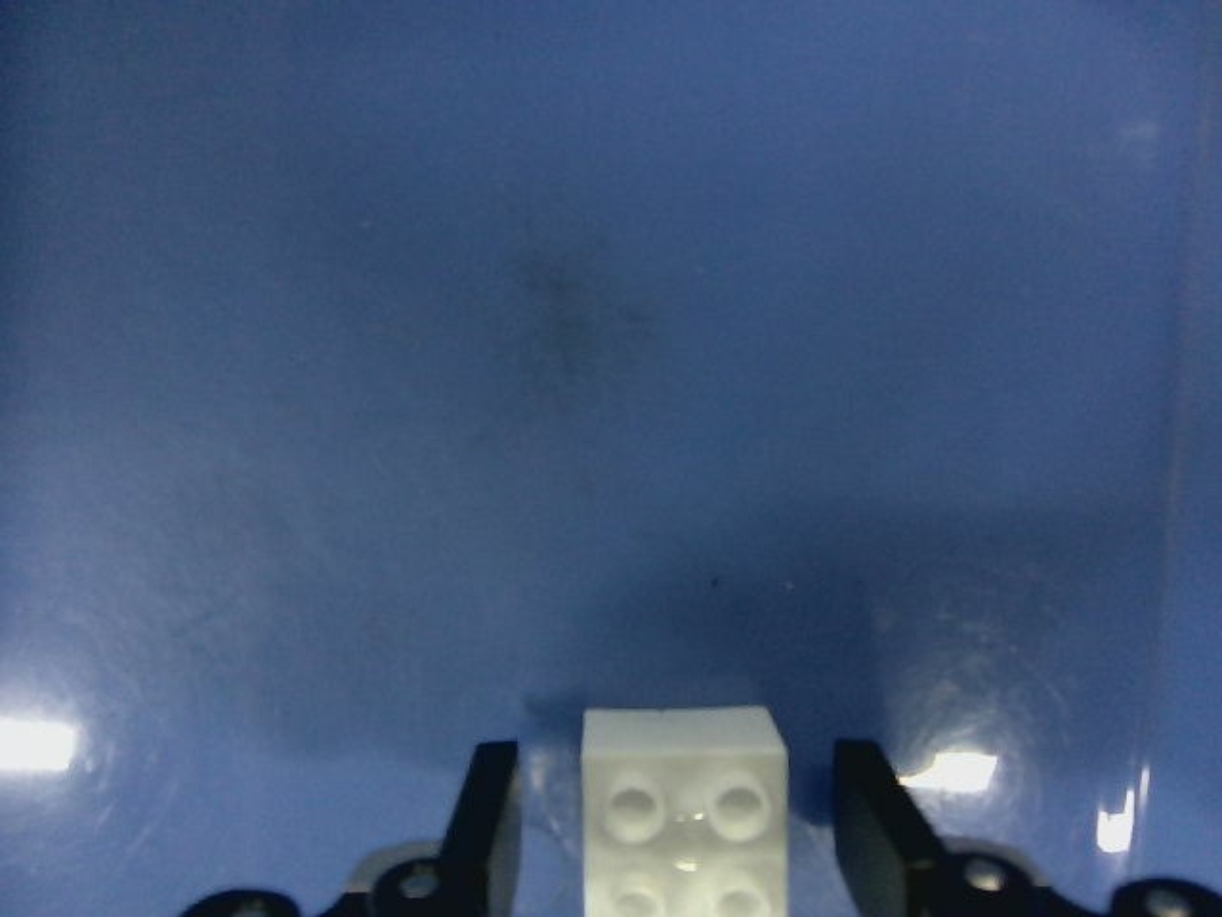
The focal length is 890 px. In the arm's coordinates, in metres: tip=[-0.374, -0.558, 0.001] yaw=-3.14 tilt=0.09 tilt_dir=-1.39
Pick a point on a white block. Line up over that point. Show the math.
White block: at (684, 788)
Spot straight below the gripper: (684, 779)
Gap right in the picture ≈ -0.001 m
Gap up in the picture ≈ 0.001 m
Picture right, in the arm's axes = (cos(yaw), sin(yaw)) = (cos(-3.14), sin(-3.14)) = (-1.000, -0.002)
Picture up, in the arm's axes = (-sin(yaw), cos(yaw)) = (0.002, -1.000)
Move = gap right × picture right + gap up × picture up = -0.001 × (-1.000, -0.002) + 0.001 × (0.002, -1.000) = (0.001, -0.001) m
Target = tip + move = (-0.374, -0.558) + (0.001, -0.001) = (-0.373, -0.559) m
Length of the move = √(0.001² + (-0.001)²) = 0.001 m
Already lined up (within 0.02 m)? 0.001 < 0.02, so yes
